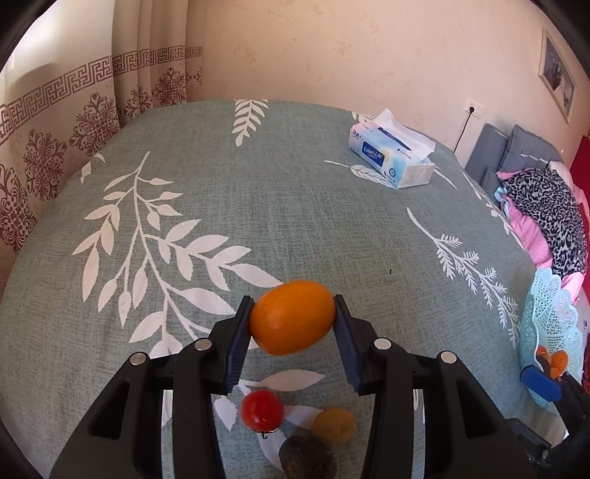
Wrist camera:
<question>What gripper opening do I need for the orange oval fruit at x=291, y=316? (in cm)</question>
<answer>4.3 centimetres</answer>
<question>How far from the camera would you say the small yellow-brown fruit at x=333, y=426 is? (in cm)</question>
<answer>9.7 centimetres</answer>
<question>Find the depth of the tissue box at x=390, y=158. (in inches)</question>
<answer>11.1 inches</answer>
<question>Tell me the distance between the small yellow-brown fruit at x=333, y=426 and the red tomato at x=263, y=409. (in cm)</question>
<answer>4.2 centimetres</answer>
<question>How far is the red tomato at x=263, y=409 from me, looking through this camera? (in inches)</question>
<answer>3.9 inches</answer>
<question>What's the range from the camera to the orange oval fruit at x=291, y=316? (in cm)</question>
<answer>9.7 centimetres</answer>
